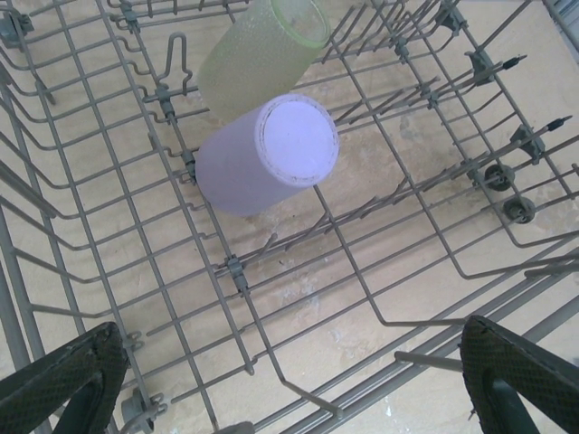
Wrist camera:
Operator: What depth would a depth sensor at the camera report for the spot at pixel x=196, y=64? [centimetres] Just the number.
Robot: 41.4
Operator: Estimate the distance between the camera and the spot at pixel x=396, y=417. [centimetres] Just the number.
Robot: 34.0
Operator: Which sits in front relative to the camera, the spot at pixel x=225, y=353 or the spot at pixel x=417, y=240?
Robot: spot at pixel x=225, y=353
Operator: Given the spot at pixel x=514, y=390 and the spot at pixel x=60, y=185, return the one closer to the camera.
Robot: spot at pixel x=514, y=390
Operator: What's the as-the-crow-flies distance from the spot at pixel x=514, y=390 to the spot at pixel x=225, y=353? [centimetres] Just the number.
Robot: 28.1
